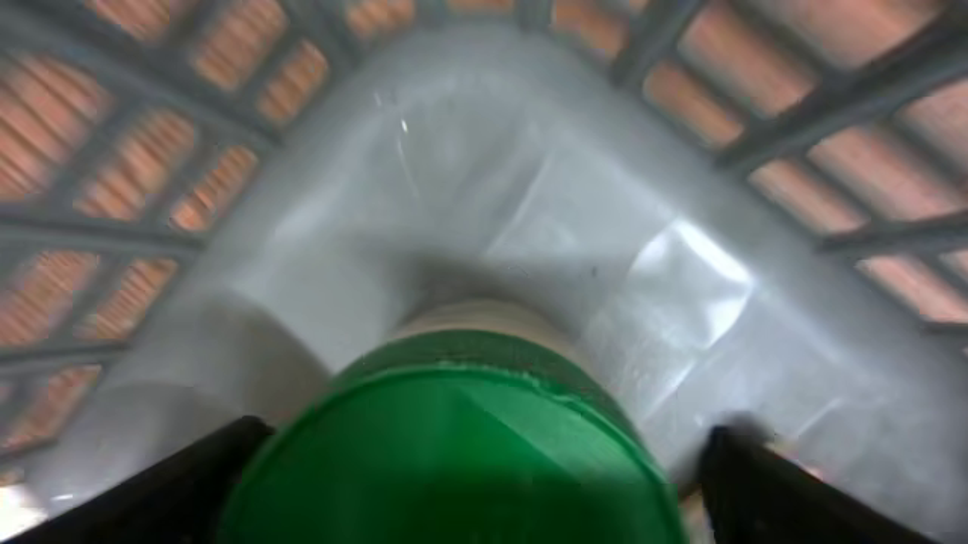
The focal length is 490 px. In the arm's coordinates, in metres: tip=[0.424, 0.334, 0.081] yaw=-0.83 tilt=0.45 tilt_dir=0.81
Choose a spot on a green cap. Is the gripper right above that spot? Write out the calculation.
Green cap: at (454, 445)
Where the gripper would land: (481, 447)
Gap right in the picture ≈ -0.002 m
Gap up in the picture ≈ 0.013 m
Picture right, in the arm's axes = (cos(yaw), sin(yaw)) = (cos(-0.83), sin(-0.83)) = (0.675, -0.738)
Picture up, in the arm's axes = (-sin(yaw), cos(yaw)) = (0.738, 0.675)
Move = gap right * picture right + gap up * picture up = -0.002 * (0.675, -0.738) + 0.013 * (0.738, 0.675) = (0.008, 0.010) m
Goal = tip + move = (0.424, 0.334) + (0.008, 0.010) = (0.432, 0.344) m
Length of the move = sqrt(0.008^2 + 0.010^2) = 0.013 m
Lined up (within 0.02 m)? 0.013 < 0.02, so yes
